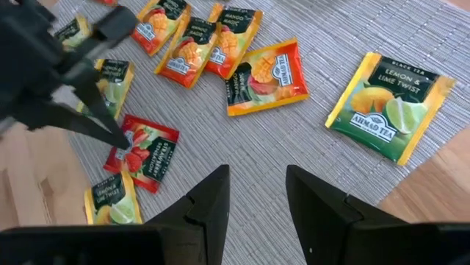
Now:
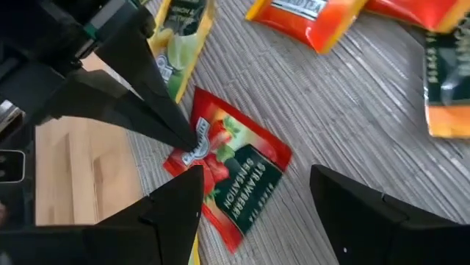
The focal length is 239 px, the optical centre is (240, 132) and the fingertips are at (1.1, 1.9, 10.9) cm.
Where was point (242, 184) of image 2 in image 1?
[157, 155]
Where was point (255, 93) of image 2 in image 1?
[161, 110]
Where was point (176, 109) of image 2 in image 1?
[115, 123]
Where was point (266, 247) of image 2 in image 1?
[172, 183]
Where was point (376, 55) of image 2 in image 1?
[211, 88]
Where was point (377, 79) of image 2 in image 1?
[212, 97]
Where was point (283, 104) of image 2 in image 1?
[175, 113]
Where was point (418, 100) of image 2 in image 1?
[225, 104]
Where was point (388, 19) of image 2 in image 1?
[213, 73]
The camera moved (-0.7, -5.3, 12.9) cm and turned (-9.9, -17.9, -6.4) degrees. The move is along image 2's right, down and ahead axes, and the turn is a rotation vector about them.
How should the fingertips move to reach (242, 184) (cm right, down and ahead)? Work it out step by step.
In image 1: (157, 155)
Lens distortion: small
Corrected for the turn = (157, 155) rotated by (9.9, 17.9, 6.4) degrees = (235, 108)
Parallax in y = 108 − 184 = -76 px
Pixels from centre = 108 − 132 = -24 px
Depth = (focal length × move down − pixels from centre × move ahead) ÷ parallax = (239 × (-5.3) − (-24) × 12.9) ÷ (-76) = (-1266.7 − (-309.6)) ÷ (-76) = -957.1 ÷ (-76) = 12.6 cm
Right of the camera = (x − centre x) × depth ÷ focal length = (242 − 240) × 12.6 ÷ 239 = 0.1 cm
Down from the camera = (y − centre y) × depth ÷ focal length = (184 − 132) × 12.6 ÷ 239 = 2.7 cm
Offset = (right, down, depth) − fingertips = (0.1, 2.7, 12.6) − (1.1, 1.9, 10.9) = (-1.0, 0.8, 1.7) cm
Would closing now pinch that exact spot? maybe
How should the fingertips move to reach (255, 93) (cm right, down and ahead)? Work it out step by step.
In image 1: (161, 110)
Lens distortion: small
Corrected for the turn = (161, 110) rotated by (9.9, 17.9, 6.4) degrees = (242, 65)
Parallax in y = 65 − 93 = -28 px
Pixels from centre = 65 − 132 = -67 px
Depth = (focal length × move down − pixels from centre × move ahead) ÷ parallax = (239 × (-5.3) − (-67) × 12.9) ÷ (-28) = (-1266.7 − (-864.3)) ÷ (-28) = -402.4 ÷ (-28) = 14.4 cm
Right of the camera = (x − centre x) × depth ÷ focal length = (255 − 240) × 14.4 ÷ 239 = 0.9 cm
Down from the camera = (y − centre y) × depth ÷ focal length = (93 − 132) × 14.4 ÷ 239 = -2.3 cm
Offset = (right, down, depth) − fingertips = (0.9, -2.3, 14.4) − (1.1, 1.9, 10.9) = (-0.2, -4.2, 3.5) cm
Would closing now pinch that exact spot? no
